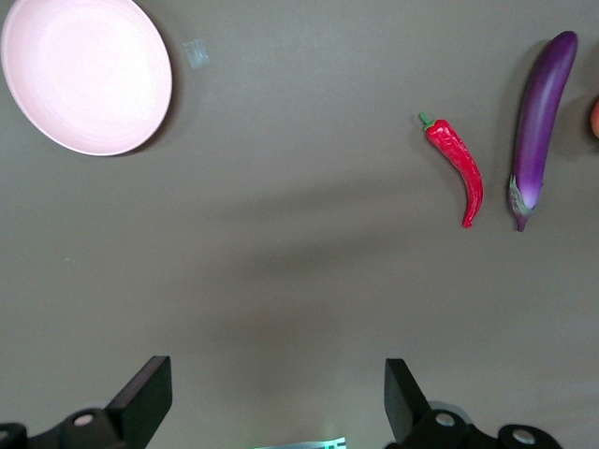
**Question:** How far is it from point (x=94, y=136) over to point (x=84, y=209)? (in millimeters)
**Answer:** 108 mm

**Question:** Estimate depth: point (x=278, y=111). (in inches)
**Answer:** 18.6 in

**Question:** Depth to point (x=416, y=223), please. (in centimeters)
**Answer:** 51.8 cm

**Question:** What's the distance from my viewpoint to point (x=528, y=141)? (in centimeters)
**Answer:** 45.9 cm

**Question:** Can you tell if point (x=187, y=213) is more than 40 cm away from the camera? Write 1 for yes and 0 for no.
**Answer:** 1

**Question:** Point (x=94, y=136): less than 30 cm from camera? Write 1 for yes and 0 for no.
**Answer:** 0

